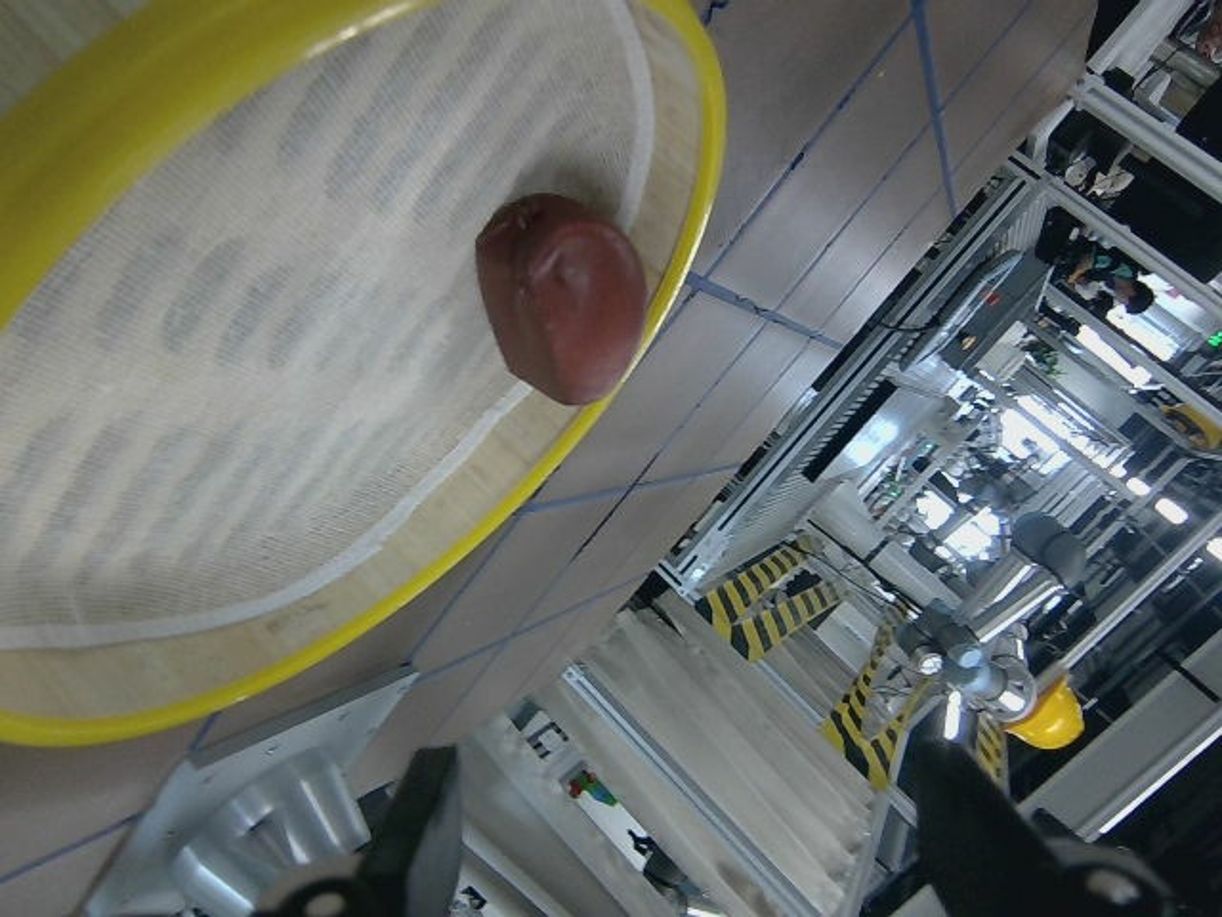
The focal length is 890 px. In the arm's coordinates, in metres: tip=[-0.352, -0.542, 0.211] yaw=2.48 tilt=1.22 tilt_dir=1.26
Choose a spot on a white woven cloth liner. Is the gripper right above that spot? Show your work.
White woven cloth liner: pixel (256, 363)
Spot straight below the gripper: (243, 303)
Offset right in the picture ≈ -0.006 m
Offset up in the picture ≈ -0.021 m
Picture right, in the arm's axes = (cos(yaw), sin(yaw)) = (cos(2.48), sin(2.48)) = (-0.789, 0.614)
Picture up, in the arm's axes = (-sin(yaw), cos(yaw)) = (-0.614, -0.789)
Move = offset right * picture right + offset up * picture up = -0.006 * (-0.789, 0.614) + (-0.021) * (-0.614, -0.789) = (0.018, 0.013) m
Target = tip + move = (-0.352, -0.542) + (0.018, 0.013) = (-0.334, -0.529) m
Length of the move = sqrt(0.018^2 + 0.013^2) = 0.022 m
Lined up (within 0.02 m)? 0.022 >= 0.02, so no
